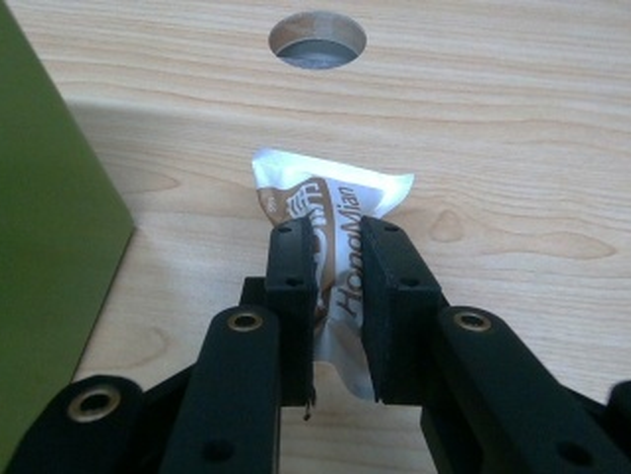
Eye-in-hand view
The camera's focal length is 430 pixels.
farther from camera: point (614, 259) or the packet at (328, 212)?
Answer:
point (614, 259)
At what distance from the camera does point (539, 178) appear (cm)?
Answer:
17.5 centimetres
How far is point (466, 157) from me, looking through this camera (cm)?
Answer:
18.1 centimetres
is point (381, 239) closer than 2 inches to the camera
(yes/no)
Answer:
no
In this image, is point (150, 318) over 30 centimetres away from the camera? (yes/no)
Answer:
no
